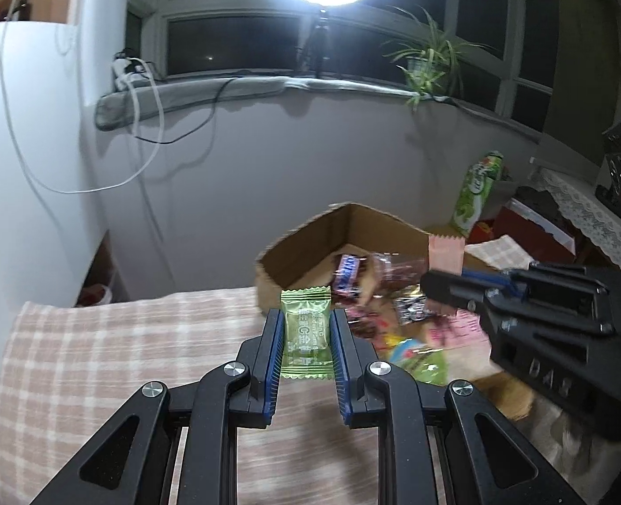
Q1. Please report the distance between the lens and the pink packet at (445, 252).
Options: 59.2 cm | 37.5 cm | 23.7 cm | 15.0 cm
A1. 15.0 cm

Q2. From this vantage point, how far off is the pink-and-white checked cloth at (113, 351)?
Options: 42.8 cm | 20.0 cm
A2. 20.0 cm

Q3. Find the depth of the plant at (431, 58).
Options: 50.3 cm | 86.4 cm | 148.5 cm
A3. 50.3 cm

Q4. What is the true 3D distance from pixel (148, 220) to the pink-and-white checked cloth at (113, 351)?
Options: 16.5 cm | 9.7 cm | 28.0 cm | 47.6 cm
A4. 47.6 cm

